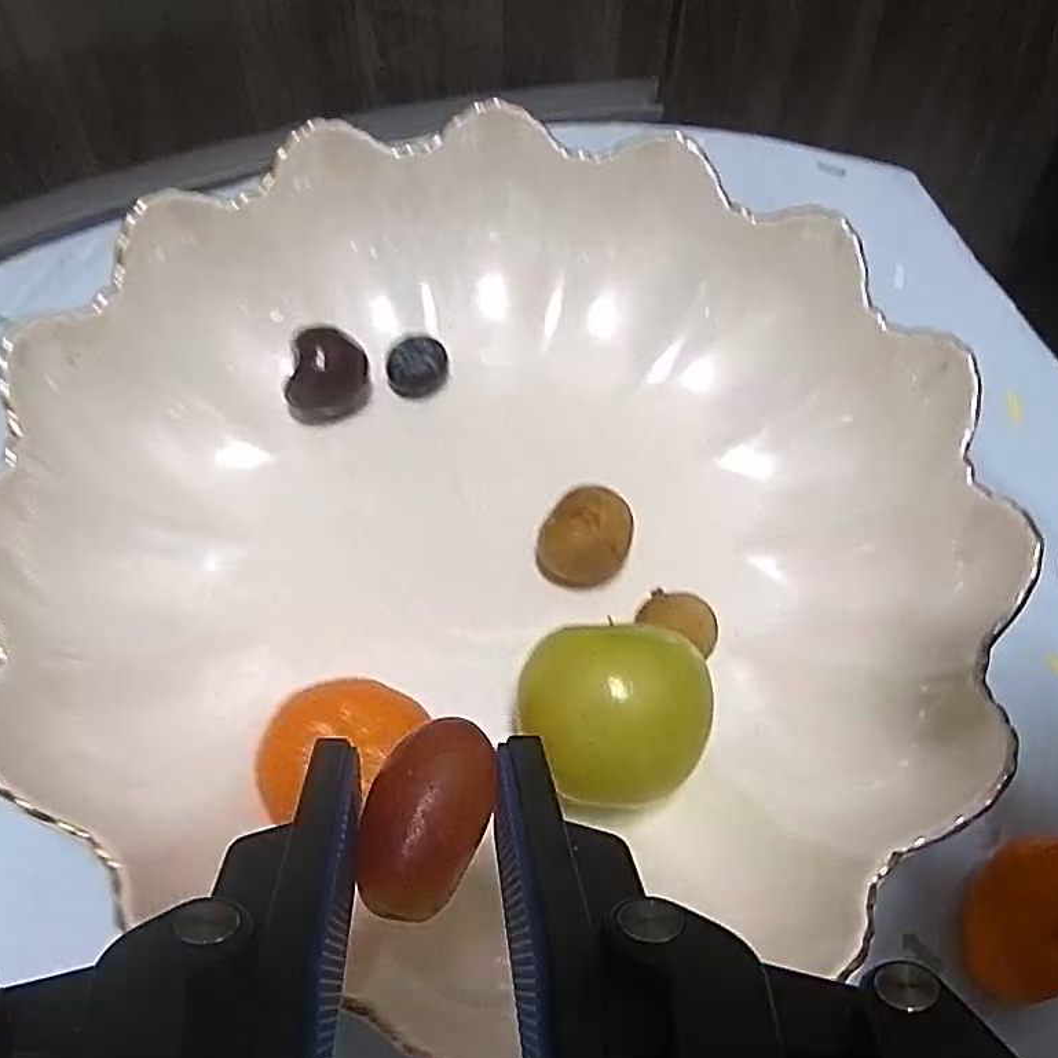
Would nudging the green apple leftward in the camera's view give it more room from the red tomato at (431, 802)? no
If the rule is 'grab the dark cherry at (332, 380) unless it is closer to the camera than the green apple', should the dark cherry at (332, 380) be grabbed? yes
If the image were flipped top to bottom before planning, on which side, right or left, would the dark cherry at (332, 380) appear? left
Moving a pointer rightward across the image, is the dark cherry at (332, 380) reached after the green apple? no
